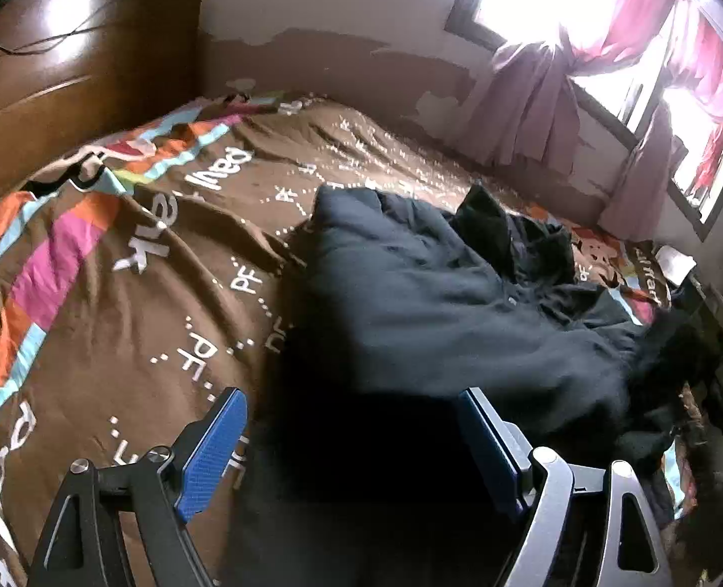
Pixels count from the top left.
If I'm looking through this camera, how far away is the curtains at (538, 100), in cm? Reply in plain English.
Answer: The curtains at (538, 100) has a depth from the camera of 73.6 cm.
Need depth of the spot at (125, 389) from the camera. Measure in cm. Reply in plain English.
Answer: Relative to the camera, the spot at (125, 389) sits at a depth of 15.9 cm.
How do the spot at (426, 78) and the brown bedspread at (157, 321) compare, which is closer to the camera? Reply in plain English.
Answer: Out of the spot at (426, 78) and the brown bedspread at (157, 321), closest to the camera is the brown bedspread at (157, 321).
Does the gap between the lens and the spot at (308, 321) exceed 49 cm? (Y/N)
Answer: N.
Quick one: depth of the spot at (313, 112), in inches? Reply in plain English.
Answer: In this image, the depth of the spot at (313, 112) is roughly 25.5 in.
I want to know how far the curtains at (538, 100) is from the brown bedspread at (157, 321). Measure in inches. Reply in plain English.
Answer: In the real scene, the curtains at (538, 100) and the brown bedspread at (157, 321) are separated by 44.3 in, point to point.
